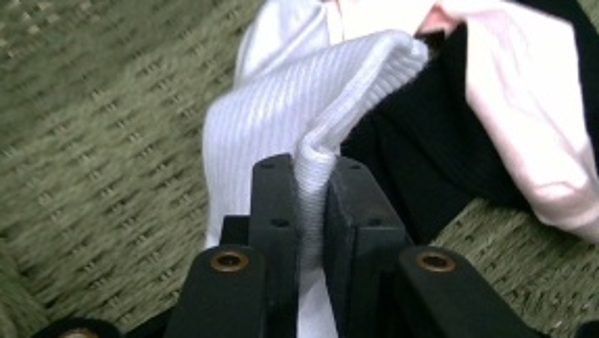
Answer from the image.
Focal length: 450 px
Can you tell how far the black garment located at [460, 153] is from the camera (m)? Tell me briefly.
I'd estimate 0.222 m.
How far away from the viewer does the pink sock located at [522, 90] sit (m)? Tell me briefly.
That's 0.218 m.
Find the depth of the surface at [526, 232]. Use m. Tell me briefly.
I'd estimate 0.233 m.
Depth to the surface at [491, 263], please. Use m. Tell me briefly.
Maybe 0.227 m.
